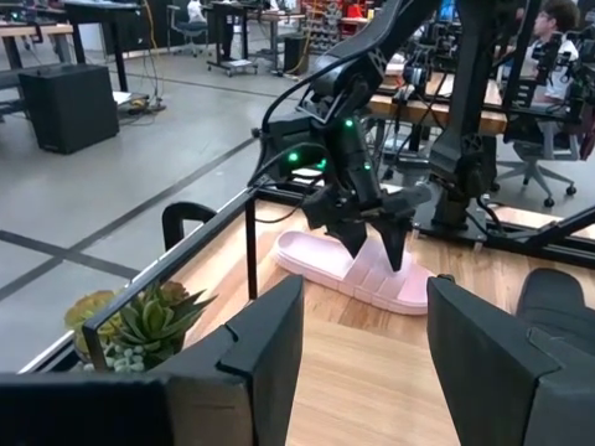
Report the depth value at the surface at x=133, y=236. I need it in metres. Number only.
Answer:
2.38
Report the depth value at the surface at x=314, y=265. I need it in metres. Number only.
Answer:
0.58
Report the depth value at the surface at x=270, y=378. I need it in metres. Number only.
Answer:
0.07
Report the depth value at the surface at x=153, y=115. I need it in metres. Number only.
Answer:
4.44
